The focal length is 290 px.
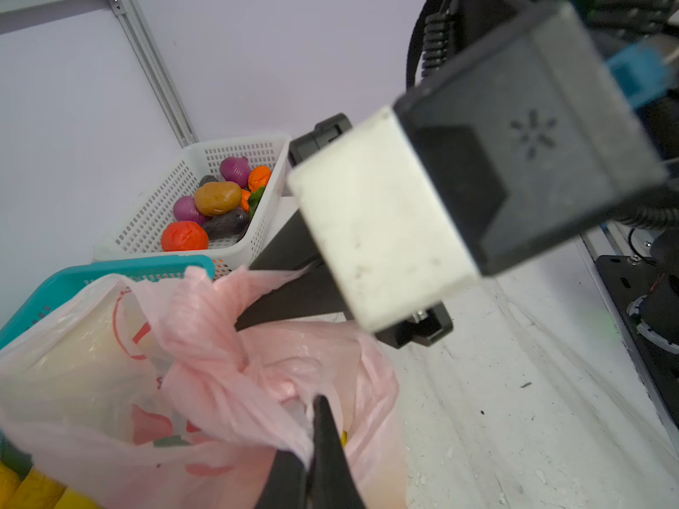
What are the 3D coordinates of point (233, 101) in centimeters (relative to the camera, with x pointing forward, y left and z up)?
(57.3, 22.2, 29.9)

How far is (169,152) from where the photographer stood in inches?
23.72

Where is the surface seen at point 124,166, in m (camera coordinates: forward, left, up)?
(0.500, 0.405, 0.156)

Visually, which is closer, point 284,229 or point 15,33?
point 284,229

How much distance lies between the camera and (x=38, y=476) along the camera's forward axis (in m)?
0.251

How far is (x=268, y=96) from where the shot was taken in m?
0.556

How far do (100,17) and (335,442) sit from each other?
690 millimetres

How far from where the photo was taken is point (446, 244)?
0.145 feet

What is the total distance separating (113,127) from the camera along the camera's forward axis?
1.560 feet

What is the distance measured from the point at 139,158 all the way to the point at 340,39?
0.430 m

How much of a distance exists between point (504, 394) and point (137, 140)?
69.9 centimetres

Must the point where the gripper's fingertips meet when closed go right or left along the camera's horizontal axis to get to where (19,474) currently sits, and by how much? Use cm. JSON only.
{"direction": "left", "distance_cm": 32.2}

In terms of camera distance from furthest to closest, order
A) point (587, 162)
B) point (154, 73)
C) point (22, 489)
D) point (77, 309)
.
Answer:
point (154, 73)
point (22, 489)
point (77, 309)
point (587, 162)

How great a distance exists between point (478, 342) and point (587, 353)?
4.19 inches

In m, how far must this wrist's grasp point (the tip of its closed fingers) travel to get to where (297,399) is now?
0.009

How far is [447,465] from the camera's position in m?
0.286

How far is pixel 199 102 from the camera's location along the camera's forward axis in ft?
1.918

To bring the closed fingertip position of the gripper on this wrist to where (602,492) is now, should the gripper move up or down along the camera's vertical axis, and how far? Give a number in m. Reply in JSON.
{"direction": "down", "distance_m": 0.139}

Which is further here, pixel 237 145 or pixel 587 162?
pixel 237 145

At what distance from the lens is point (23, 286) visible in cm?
36.0

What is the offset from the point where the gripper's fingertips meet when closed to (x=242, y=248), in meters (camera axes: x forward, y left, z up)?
(0.276, 0.121, 0.058)

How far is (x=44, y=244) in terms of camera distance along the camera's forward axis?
38.3cm

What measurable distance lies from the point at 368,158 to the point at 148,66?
0.697m

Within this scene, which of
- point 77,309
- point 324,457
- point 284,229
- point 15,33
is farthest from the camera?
point 15,33

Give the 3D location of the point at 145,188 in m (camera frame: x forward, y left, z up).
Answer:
(0.547, 0.397, 0.126)

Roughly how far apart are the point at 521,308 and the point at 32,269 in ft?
2.206

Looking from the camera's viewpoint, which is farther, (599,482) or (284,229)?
(599,482)
